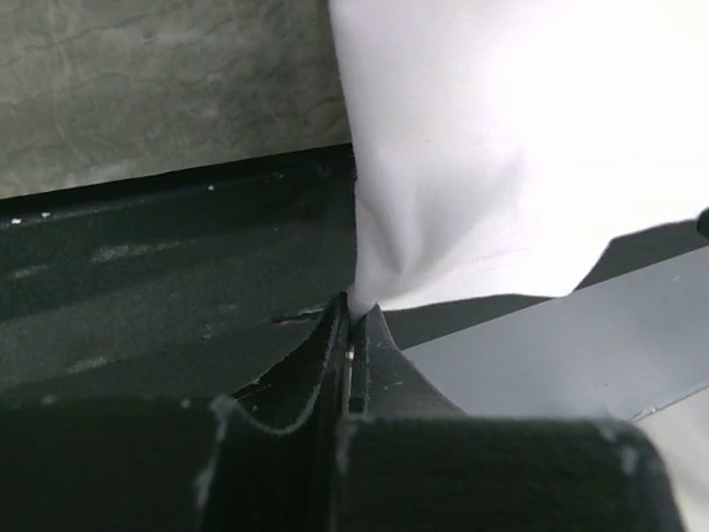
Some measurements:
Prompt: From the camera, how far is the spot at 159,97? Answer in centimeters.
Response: Depth: 12.4 cm.

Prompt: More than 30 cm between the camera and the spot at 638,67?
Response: no

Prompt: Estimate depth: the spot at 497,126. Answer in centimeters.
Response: It's about 15.1 cm away.

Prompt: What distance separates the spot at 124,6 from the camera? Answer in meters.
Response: 0.107 m, roughly.

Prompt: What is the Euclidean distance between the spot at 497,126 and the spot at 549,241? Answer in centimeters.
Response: About 5.9 cm, straight-line.

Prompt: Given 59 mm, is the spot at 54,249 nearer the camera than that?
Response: no

